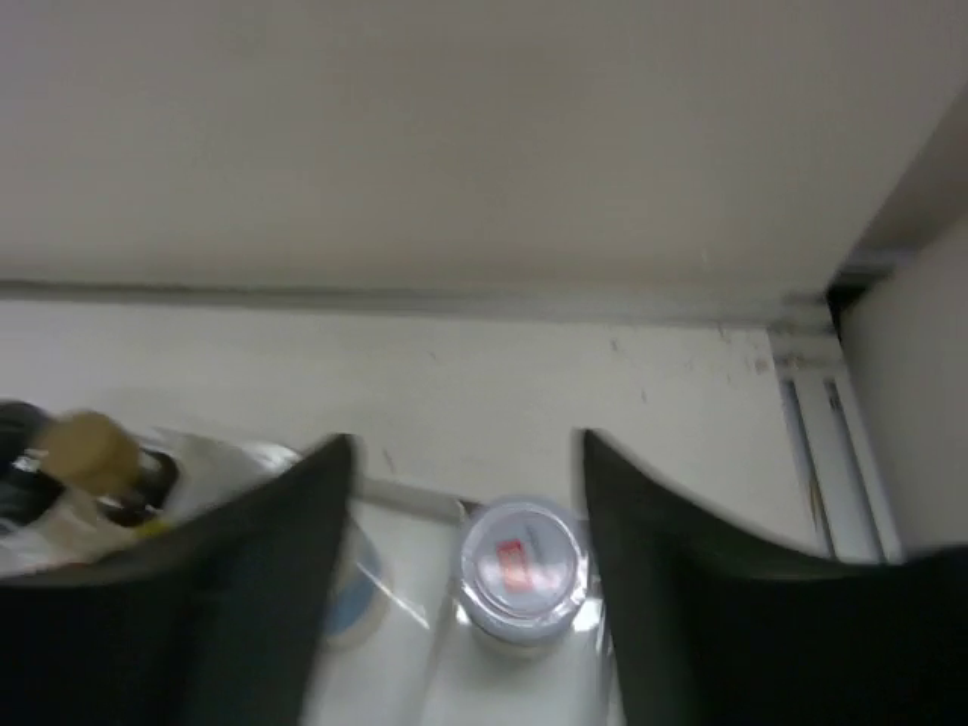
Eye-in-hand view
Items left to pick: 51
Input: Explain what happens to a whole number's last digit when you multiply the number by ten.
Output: It moves to the tens place, and a zero becomes the new last digit.
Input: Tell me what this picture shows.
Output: Two dark gripper fingers reach toward a pale-lidded container in a white, shelf-like space, with a few other items to the left.
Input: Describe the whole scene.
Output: The view looks into a dim, pale compartment or shelf with a plain wall at the back and metal tracks on the right. A round container with a pale lid and a red mark sits between two dark, blurry gripper fingers. More items are at the left, including something with a tan cap and some crinkled clear or pale wrapping.
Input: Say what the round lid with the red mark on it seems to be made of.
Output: Plastic, by the look of it
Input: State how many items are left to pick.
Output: 51 items
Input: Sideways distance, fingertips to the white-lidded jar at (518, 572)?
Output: right 1.8 centimeters
